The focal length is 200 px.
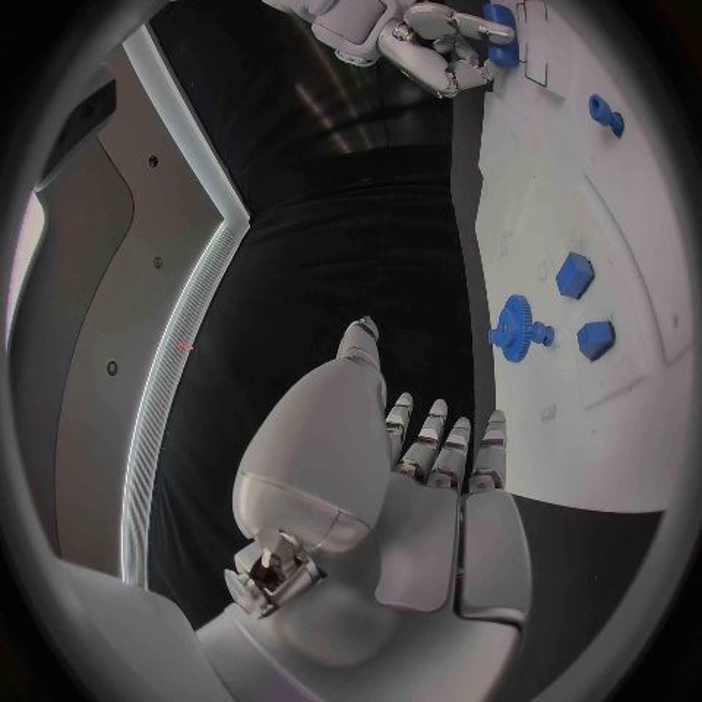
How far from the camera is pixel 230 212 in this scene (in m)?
1.263

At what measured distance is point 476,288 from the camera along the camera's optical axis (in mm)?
310

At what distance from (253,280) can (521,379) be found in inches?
50.07

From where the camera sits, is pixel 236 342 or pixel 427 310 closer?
pixel 427 310

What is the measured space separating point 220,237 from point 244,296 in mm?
642

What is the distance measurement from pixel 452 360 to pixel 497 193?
460 millimetres

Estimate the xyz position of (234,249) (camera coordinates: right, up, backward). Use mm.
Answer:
(-955, 668, -1356)

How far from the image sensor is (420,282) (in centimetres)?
71.5

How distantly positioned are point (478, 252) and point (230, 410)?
3.269 ft

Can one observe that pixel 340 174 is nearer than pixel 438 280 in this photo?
No

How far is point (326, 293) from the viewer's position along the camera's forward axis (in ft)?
2.760

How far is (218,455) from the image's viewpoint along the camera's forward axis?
71.7 cm

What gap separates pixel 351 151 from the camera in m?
0.952

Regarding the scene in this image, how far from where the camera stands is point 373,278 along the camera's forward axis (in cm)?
79.2

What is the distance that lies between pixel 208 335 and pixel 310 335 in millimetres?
805

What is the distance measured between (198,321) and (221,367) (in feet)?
1.792

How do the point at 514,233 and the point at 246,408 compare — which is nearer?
the point at 514,233

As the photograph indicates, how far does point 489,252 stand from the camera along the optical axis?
0.236 metres

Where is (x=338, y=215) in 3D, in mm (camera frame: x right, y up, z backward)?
(-75, 646, -1059)

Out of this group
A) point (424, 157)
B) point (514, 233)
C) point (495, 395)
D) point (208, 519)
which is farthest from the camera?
point (424, 157)

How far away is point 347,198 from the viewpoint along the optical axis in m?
1.114

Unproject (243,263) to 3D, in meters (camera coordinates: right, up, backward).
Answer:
(-0.769, 0.499, -1.222)

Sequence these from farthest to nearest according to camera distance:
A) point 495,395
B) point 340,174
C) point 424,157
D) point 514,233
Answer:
point 340,174
point 424,157
point 495,395
point 514,233
